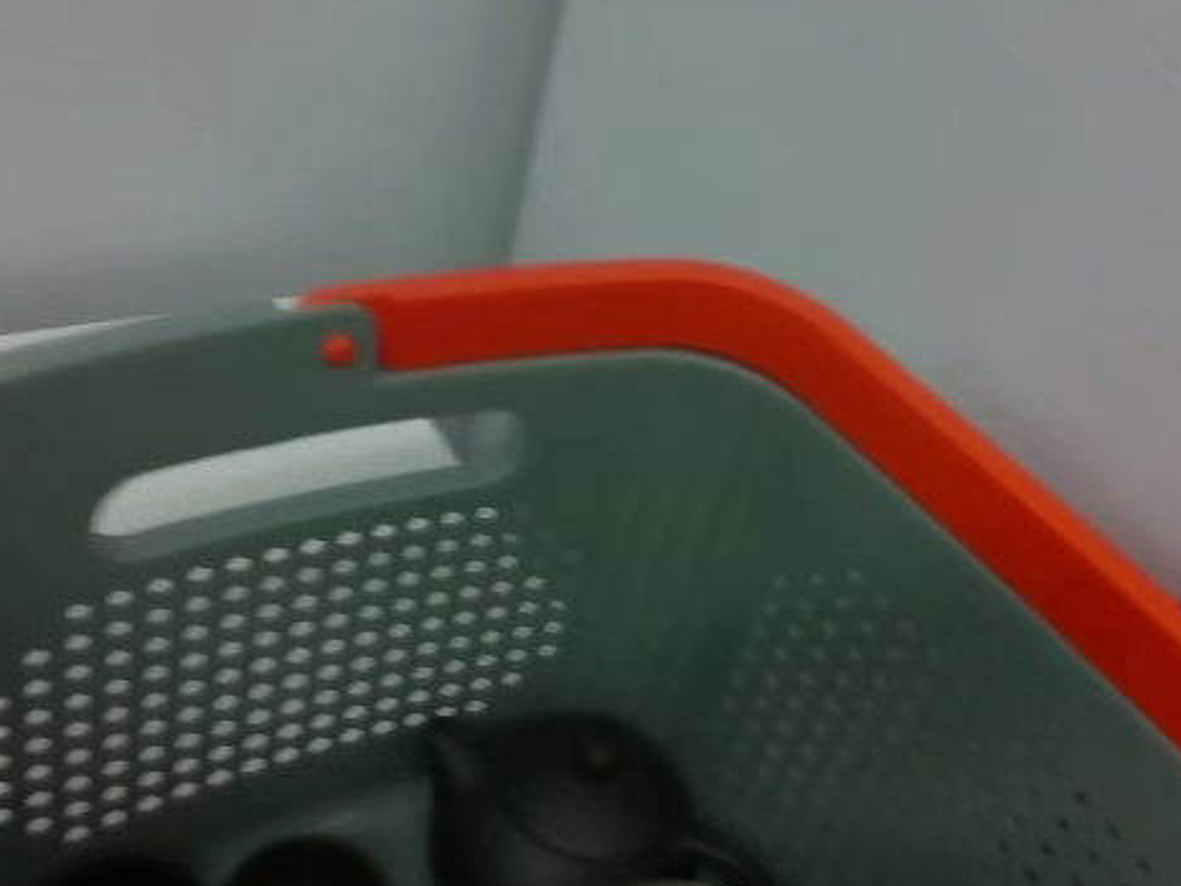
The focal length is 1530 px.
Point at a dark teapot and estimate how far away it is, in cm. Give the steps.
Position in the image: (560, 811)
Opposite edges: (434, 844), (705, 827)
Span in the image = √((705 - 434)² + (844 - 827)²) = 272 px
True span ≈ 8.0 cm
Distance = focal length · true span / span in the image = 1530 · 8.0 / 272 = 45.0 cm
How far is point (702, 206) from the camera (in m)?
0.62
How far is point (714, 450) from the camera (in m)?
0.43
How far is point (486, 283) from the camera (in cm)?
38.3
